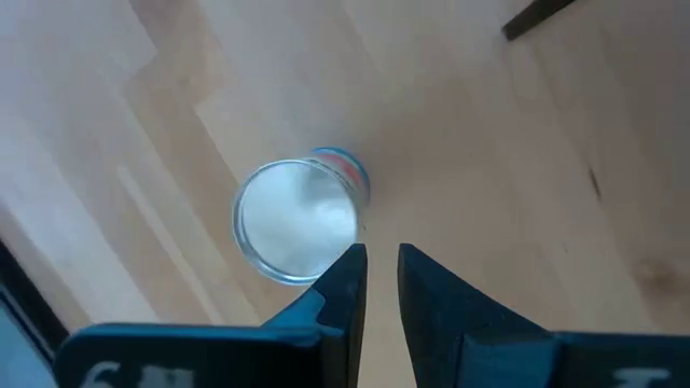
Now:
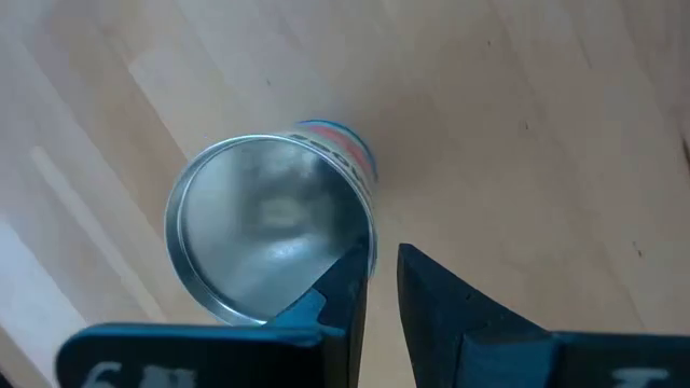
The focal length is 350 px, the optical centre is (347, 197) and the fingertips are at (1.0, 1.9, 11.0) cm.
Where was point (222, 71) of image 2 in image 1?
[263, 112]
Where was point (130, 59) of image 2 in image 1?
[197, 102]
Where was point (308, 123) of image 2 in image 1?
[321, 150]
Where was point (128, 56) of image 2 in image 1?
[196, 99]
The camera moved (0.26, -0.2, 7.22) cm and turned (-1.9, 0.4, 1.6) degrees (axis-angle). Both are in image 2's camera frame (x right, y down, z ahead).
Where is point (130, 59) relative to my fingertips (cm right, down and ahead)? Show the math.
Match in image 1: (197, 102)
Lens distortion: small
Corrected for the turn = (197, 102) rotated by (1.9, -0.4, -1.6) degrees = (190, 93)
Parallax in x = 190 − 130 = 60 px
Pixels from centre = 190 − 347 = -157 px
Depth = (focal length × move right − pixels from centre × move ahead) / parallax = (350 × 0.26 − (-157) × 7.22) / 60 = (91 − (-1133.54)) / 60 = 1224.54 / 60 = 20.4 cm
Right of the camera = (x − centre x) × depth / focal length = (130 − 347) × 20.4 / 350 = -12.6 cm
Down from the camera = (y − centre y) × depth / focal length = (59 − 197) × 20.4 / 350 = -8.0 cm
Offset = (right, down, depth) − fingertips = (-12.6, -8.0, 20.4) − (1.0, 1.9, 11.0) = (-13.6, -9.9, 9.4) cm
Is that point where the fingertips would close? no
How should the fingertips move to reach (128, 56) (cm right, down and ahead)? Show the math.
Match in image 1: (196, 99)
Lens distortion: small
Corrected for the turn = (196, 99) rotated by (1.9, -0.4, -1.6) degrees = (189, 90)
Parallax in x = 189 − 128 = 61 px
Pixels from centre = 189 − 347 = -158 px
Depth = (focal length × move right − pixels from centre × move ahead) / parallax = (350 × 0.26 − (-158) × 7.22) / 61 = (91 − (-1140.76)) / 61 = 1231.76 / 61 = 20.2 cm
Right of the camera ≈ -12.8 cm
Down from the camera ≈ -8.3 cm
Offset = (right, down, depth) − fingertips = (-12.8, -8.3, 20.2) − (1.0, 1.9, 11.0) = (-13.8, -10.2, 9.2) cm
Is that point where the fingertips would close? no
